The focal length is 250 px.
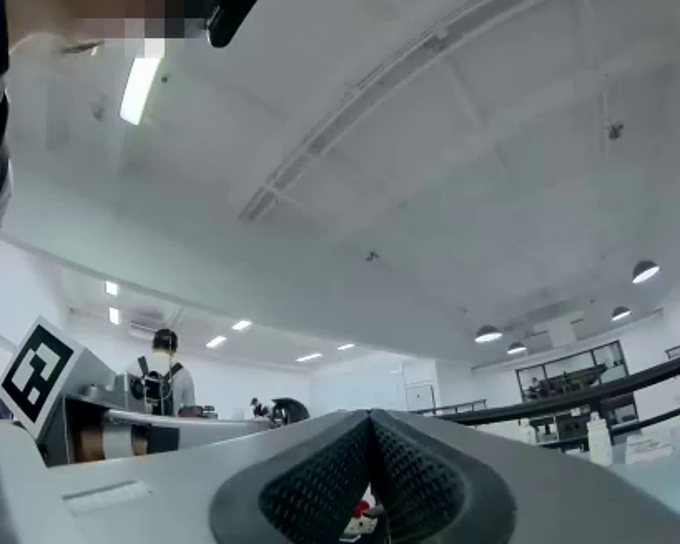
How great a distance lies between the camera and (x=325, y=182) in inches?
122.27

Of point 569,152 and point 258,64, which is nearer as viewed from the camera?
point 258,64

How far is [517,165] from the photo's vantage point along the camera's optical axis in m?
2.681

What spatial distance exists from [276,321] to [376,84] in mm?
2995

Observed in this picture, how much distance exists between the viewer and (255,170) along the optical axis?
2.754 meters

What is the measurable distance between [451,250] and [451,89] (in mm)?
2736

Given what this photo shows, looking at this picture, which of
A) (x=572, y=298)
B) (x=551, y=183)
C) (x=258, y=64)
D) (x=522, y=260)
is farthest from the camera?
(x=572, y=298)

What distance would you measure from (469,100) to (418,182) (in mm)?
1161

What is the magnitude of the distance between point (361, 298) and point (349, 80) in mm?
3230

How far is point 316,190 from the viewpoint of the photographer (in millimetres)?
3225

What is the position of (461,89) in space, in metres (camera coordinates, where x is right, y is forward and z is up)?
(1.157, 2.039, 1.857)

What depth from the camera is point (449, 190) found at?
315.3 cm

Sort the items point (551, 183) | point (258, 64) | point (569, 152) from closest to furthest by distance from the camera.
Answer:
point (258, 64) < point (569, 152) < point (551, 183)

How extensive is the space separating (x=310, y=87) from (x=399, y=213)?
2077 mm

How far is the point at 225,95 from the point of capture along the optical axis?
209.0cm

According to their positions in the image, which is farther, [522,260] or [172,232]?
[522,260]

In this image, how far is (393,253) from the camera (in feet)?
14.225

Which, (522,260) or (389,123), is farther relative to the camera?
(522,260)

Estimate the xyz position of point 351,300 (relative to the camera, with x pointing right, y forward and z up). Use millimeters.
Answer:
(191, 4198, -476)

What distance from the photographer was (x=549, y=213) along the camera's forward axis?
324.5 cm

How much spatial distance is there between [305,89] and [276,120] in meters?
0.434

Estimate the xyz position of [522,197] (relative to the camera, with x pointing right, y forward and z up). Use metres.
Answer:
(2.662, 3.081, 1.148)

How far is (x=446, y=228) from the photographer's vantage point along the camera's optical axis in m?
3.771
